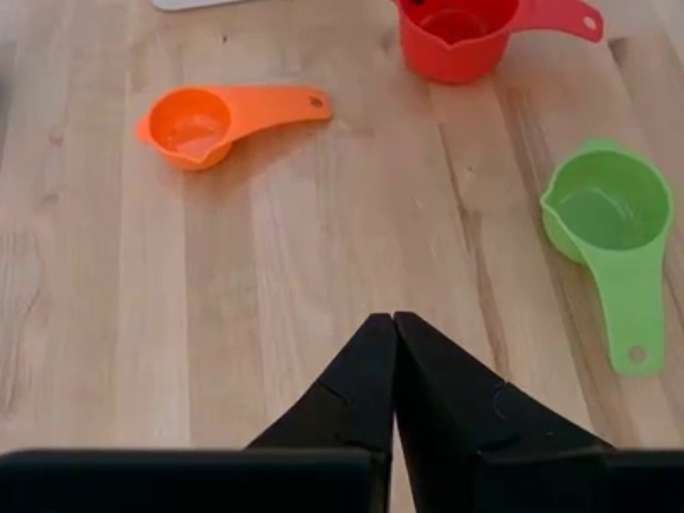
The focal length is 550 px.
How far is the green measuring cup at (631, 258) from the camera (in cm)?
32.1
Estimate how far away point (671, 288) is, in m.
0.339
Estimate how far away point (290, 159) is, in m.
0.395
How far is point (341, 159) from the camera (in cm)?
39.2
